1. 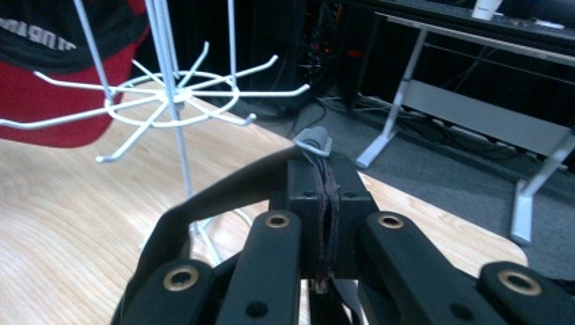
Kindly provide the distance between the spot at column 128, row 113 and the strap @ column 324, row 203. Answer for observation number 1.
~60.3 cm.
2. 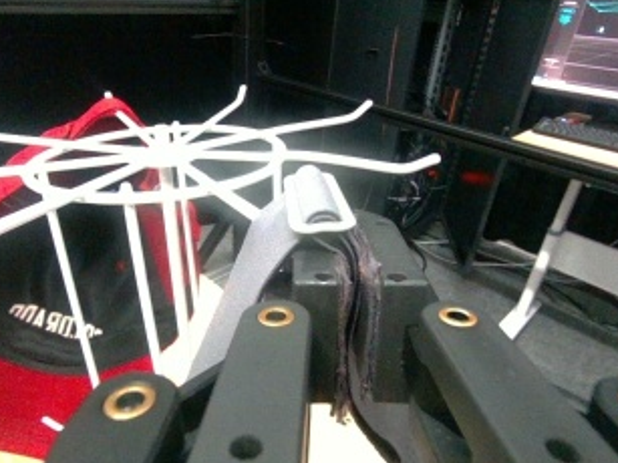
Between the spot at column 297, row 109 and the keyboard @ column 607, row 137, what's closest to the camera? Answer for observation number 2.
The keyboard @ column 607, row 137.
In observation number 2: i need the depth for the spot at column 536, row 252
~200.6 cm.
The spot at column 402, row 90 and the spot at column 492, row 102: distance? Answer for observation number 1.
~52.1 cm.
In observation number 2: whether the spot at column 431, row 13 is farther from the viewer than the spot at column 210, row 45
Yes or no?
Yes.
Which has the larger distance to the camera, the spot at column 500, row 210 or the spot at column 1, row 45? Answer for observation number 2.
The spot at column 500, row 210.
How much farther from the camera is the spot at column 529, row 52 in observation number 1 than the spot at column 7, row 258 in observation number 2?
49.4 cm.
